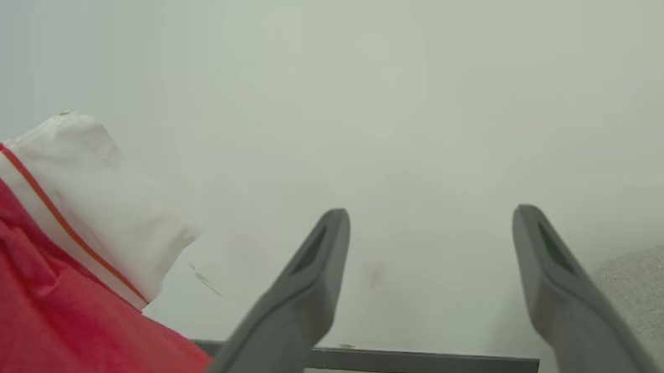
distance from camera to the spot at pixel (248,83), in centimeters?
45.1 centimeters

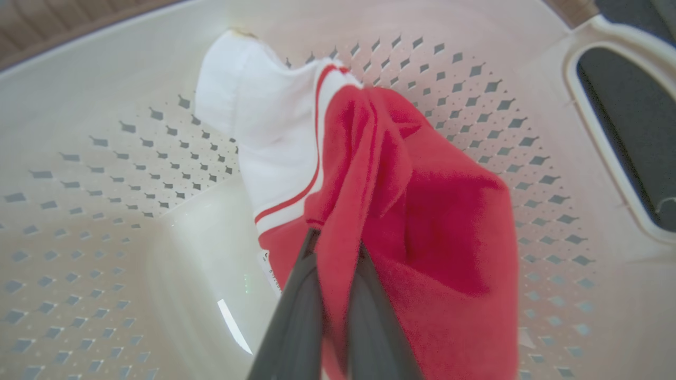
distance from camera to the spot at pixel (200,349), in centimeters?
18.9 centimeters

